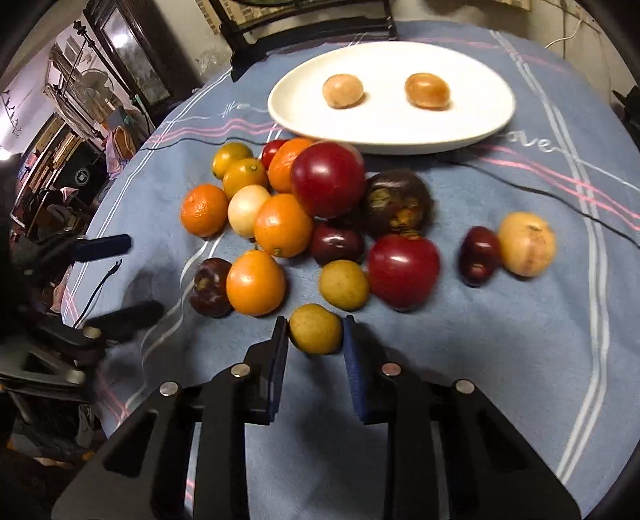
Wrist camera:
Please tell me the depth of the small yellow-brown fruit @ x=315, y=329 as seen from the camera. Use centimetres.

11.3 centimeters.

Does the camera see the spot at x=258, y=306 from a shorter distance than the spot at x=480, y=387? (yes/no)

No.

Do you think the spot at x=376, y=167 or the spot at x=445, y=278 is closer to the camera?

The spot at x=445, y=278.

Find the distance between the spot at x=295, y=211 and the camera. Use centimetres.

13.5 centimeters.

how far past the spot at x=358, y=405 is the spot at x=300, y=409, depth-wise
Use centimetres.

4.6 centimeters.

Not the pixel distance, the real one: how far is the small yellow-brown fruit @ x=315, y=329 from the spot at x=376, y=167 (centimetres)?

12.6 centimeters.

